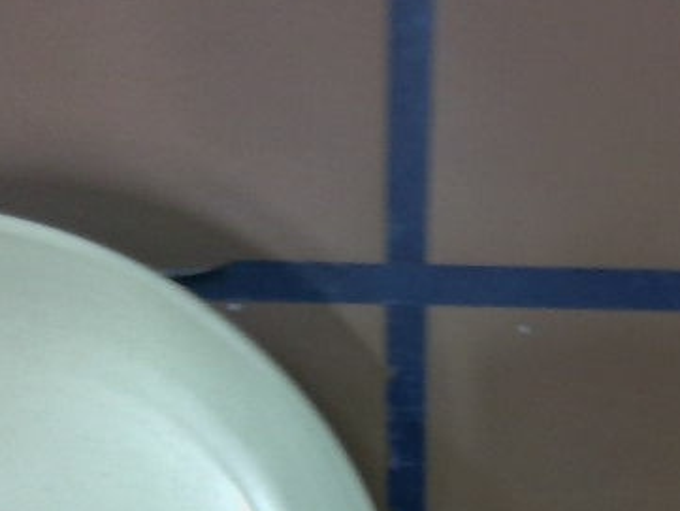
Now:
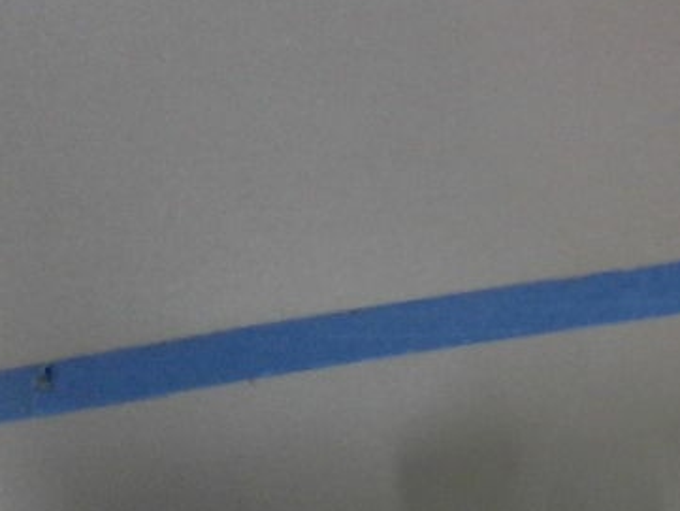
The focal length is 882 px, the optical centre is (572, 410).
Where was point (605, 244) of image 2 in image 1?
out of view
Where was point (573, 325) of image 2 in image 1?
out of view
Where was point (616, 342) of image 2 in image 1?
out of view
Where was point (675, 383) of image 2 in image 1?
out of view
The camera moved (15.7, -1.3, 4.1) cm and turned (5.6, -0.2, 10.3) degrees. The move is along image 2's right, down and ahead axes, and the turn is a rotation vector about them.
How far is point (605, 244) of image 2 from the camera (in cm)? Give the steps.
Same point in image 1: out of view, so can't triangulate
Estimated depth ~ 16.2 cm
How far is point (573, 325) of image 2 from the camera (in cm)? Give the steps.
Same point in image 1: out of view, so can't triangulate
Estimated depth ~ 16.5 cm
